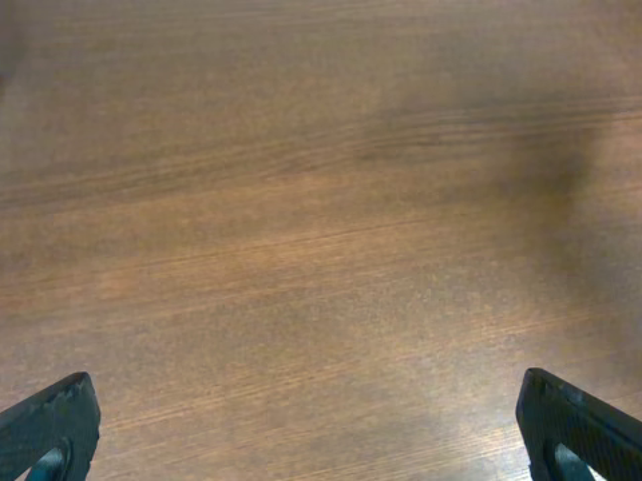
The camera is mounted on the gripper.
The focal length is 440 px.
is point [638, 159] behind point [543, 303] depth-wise Yes
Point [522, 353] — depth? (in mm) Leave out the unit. 331
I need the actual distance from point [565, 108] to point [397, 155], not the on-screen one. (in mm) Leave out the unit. 186
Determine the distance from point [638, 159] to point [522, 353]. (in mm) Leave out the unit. 236
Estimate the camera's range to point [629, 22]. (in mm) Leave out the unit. 490
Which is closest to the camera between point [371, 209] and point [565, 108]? point [371, 209]
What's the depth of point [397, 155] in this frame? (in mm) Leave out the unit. 386
